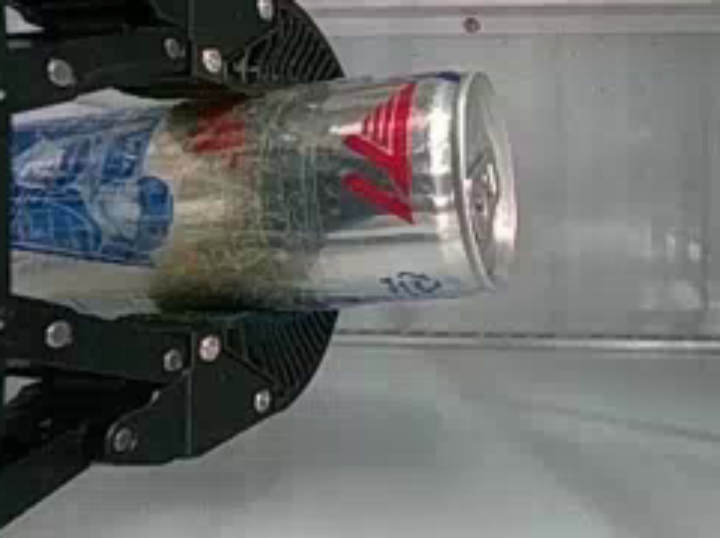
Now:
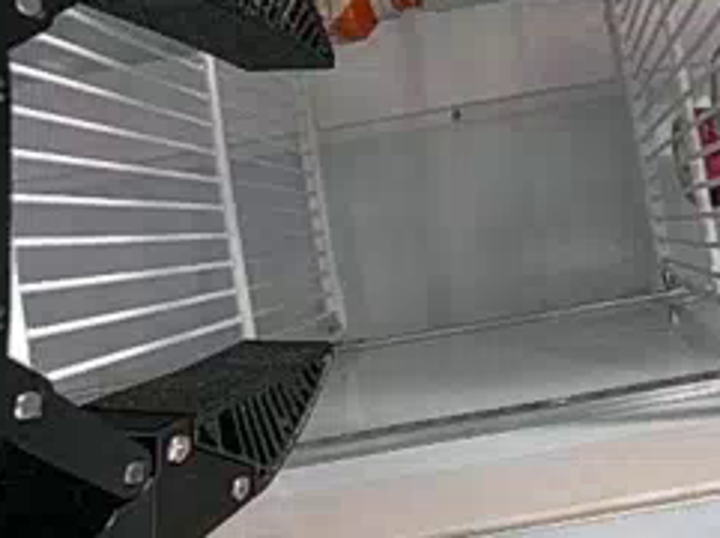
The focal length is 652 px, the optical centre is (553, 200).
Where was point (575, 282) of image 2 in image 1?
[600, 295]
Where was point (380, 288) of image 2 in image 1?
hidden
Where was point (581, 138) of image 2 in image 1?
[645, 88]
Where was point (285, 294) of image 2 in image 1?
hidden
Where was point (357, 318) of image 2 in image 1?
hidden
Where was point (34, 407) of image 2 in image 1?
on the gripper
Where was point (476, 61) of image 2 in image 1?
out of view
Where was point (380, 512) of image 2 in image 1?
out of view
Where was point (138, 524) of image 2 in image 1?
on the gripper
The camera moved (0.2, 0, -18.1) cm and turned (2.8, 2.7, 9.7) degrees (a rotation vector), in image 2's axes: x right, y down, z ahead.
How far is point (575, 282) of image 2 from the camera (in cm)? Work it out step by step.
Same point in image 1: (600, 295)
Lens distortion: small
With the camera's turn undone = (600, 295) rotated by (-2.8, -2.7, -9.7) degrees = (588, 321)
Parallax in y = 321 − 282 = 39 px
Pixels from centre = 321 − 200 = 121 px
Depth = (focal length × move down − pixels from centre × move ahead) / parallax = (652 × 0 − 121 × (-18.1)) / 39 = (0 − (-2190.1)) / 39 = 2190.1 / 39 = 56.2 cm
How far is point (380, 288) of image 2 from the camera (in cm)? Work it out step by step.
Same point in image 1: hidden, so can't triangulate
Depth ≈ 56.5 cm
